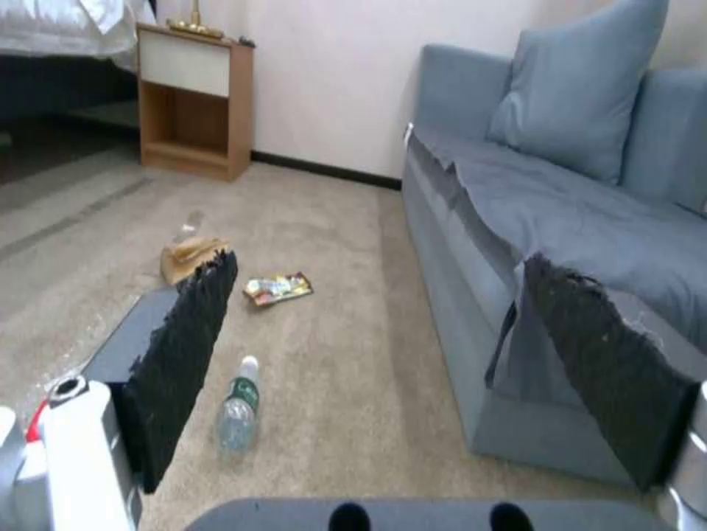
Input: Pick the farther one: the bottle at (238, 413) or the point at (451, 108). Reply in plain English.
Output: The point at (451, 108) is further.
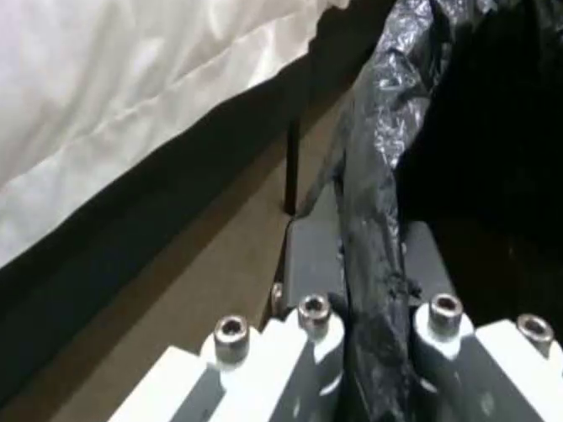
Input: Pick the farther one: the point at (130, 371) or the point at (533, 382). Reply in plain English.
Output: The point at (130, 371) is further.
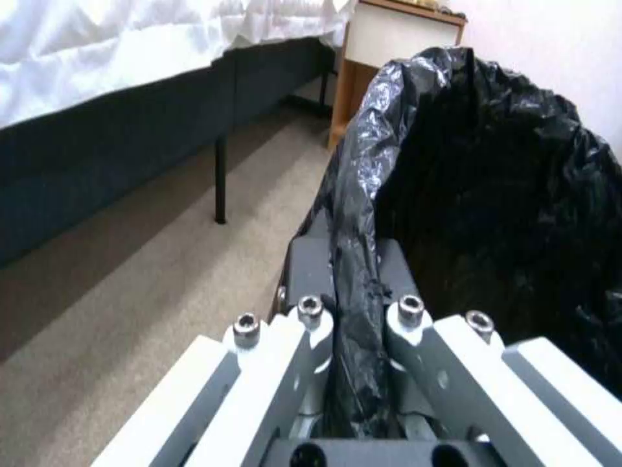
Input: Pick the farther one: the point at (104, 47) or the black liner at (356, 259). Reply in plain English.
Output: The point at (104, 47) is further.
